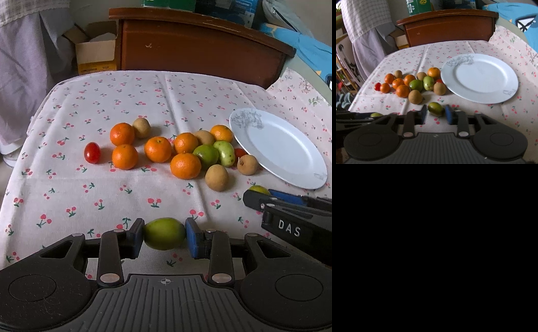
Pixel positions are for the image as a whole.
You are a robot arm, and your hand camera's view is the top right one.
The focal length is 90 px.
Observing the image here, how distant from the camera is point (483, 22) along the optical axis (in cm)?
33.1

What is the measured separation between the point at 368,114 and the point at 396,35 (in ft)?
2.157

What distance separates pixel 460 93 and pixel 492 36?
1.256 feet

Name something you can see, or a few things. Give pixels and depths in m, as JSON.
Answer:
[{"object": "white plate", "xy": [512, 78], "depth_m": 0.178}, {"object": "darker green fruit", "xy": [436, 110], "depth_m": 0.141}]

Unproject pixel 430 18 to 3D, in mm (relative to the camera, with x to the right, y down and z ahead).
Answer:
(-24, -305, 354)

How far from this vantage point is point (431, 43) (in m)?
0.450

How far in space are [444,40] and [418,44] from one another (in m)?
0.139

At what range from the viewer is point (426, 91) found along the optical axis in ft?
0.707

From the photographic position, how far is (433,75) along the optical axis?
229 mm

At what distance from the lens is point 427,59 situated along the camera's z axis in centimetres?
33.1

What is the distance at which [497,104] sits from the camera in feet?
0.500

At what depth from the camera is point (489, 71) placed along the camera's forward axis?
0.226m

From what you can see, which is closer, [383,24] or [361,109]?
[361,109]

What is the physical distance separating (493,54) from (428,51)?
0.883ft

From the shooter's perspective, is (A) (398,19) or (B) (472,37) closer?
(B) (472,37)

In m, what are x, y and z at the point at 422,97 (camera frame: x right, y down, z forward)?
(-0.029, 0.026, 0.194)

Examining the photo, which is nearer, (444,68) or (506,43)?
(444,68)

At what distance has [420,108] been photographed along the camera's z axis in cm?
18.5
